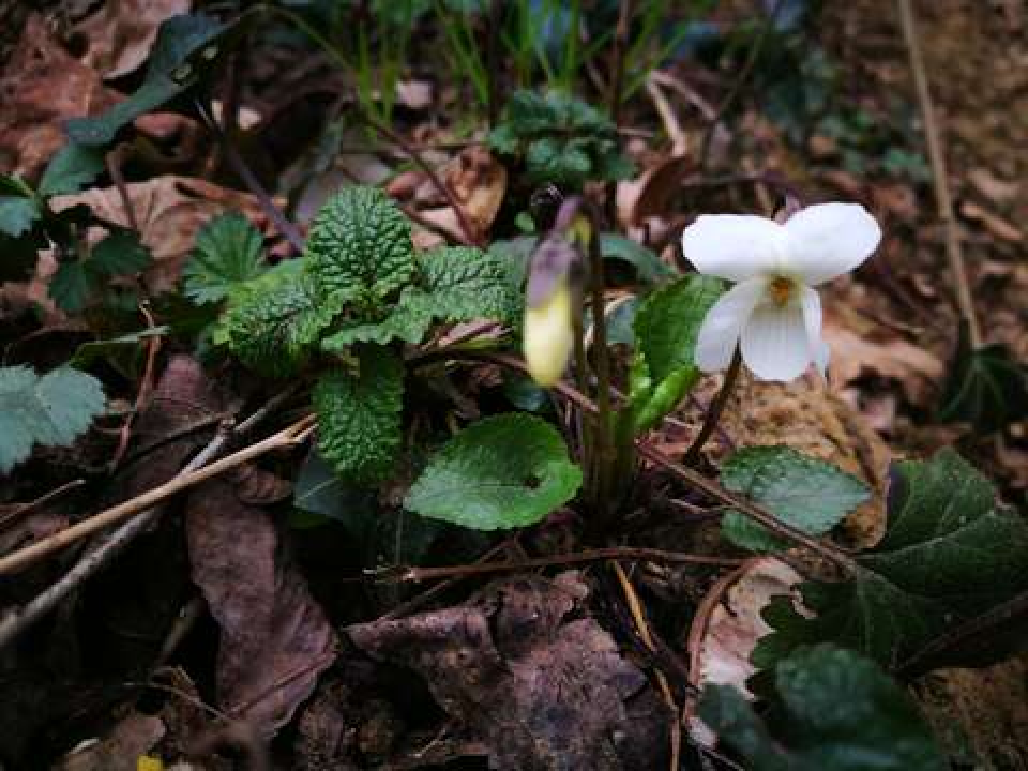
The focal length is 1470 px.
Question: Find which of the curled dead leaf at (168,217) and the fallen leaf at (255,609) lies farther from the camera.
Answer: curled dead leaf

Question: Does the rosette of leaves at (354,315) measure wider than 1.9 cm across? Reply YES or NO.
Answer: YES.

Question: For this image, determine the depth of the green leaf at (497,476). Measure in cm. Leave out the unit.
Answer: 18.2

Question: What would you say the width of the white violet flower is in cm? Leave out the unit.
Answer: 2.1

